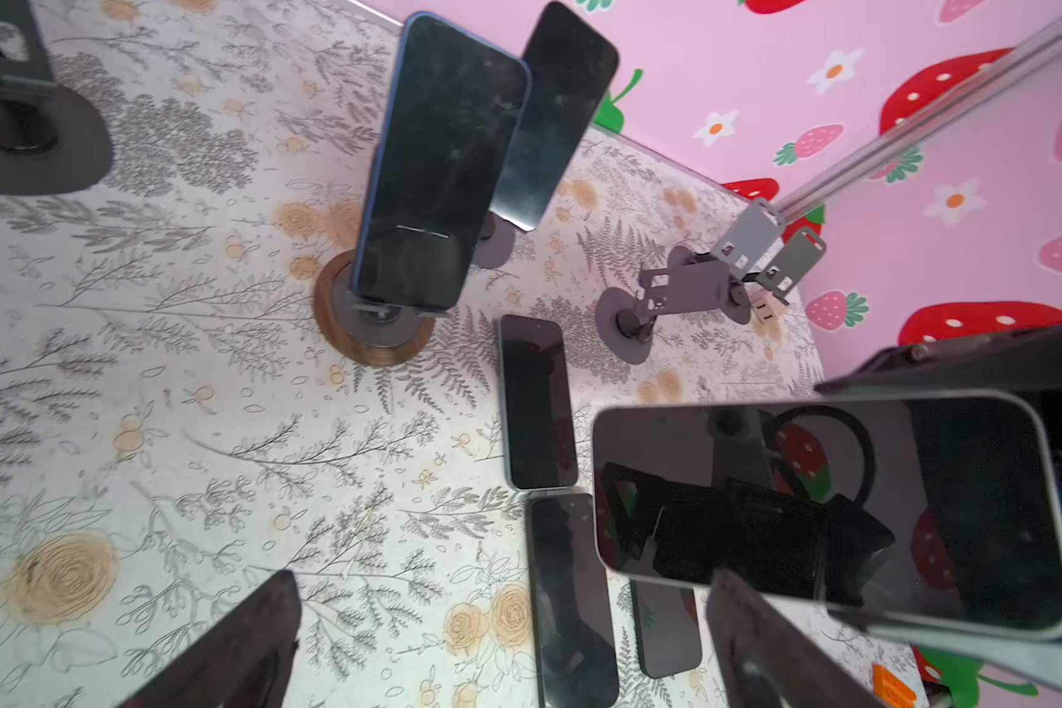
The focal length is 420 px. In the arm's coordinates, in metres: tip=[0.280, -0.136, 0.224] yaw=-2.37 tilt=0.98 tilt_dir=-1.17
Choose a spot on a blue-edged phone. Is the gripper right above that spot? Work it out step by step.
Blue-edged phone: at (459, 84)
Going straight down, the gripper lands at: (341, 569)
Offset right in the picture ≈ -0.001 m
Offset up in the picture ≈ 0.214 m
Picture right, in the arm's axes = (cos(yaw), sin(yaw)) = (cos(-2.37), sin(-2.37)) = (-0.717, -0.697)
Picture up, in the arm's axes = (-sin(yaw), cos(yaw)) = (0.697, -0.717)
Move = offset right × picture right + offset up × picture up = -0.001 × (-0.717, -0.697) + 0.214 × (0.697, -0.717) = (0.150, -0.153) m
Target = tip + move = (0.280, -0.136) + (0.150, -0.153) = (0.430, -0.289) m
Distance to move = √(0.150² + (-0.153)²) = 0.214 m
Lined up (within 0.02 m)? 0.214 ≥ 0.02, so no
